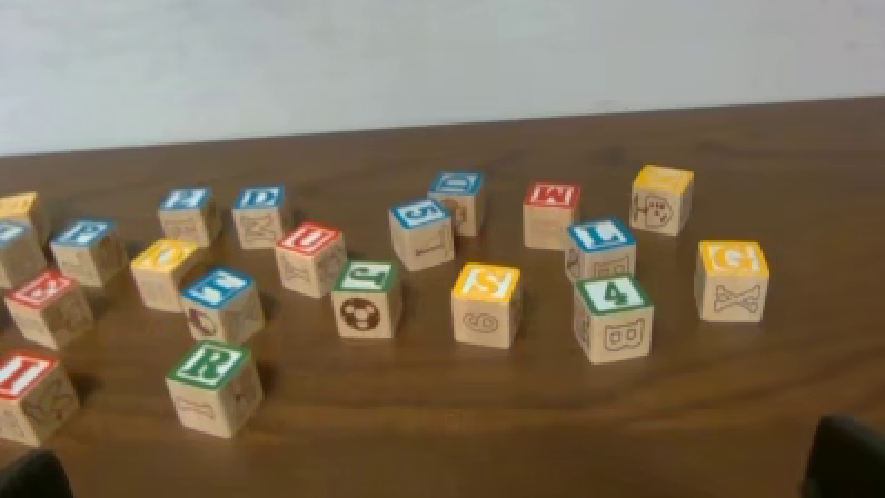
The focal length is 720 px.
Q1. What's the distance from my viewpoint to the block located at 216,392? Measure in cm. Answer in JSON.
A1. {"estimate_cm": 31.7}

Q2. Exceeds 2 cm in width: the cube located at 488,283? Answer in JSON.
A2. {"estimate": true}

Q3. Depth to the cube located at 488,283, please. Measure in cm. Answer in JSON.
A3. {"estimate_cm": 36.3}

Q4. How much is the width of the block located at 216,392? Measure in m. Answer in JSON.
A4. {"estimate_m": 0.046}

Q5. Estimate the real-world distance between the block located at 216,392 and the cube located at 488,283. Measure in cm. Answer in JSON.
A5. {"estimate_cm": 13.9}

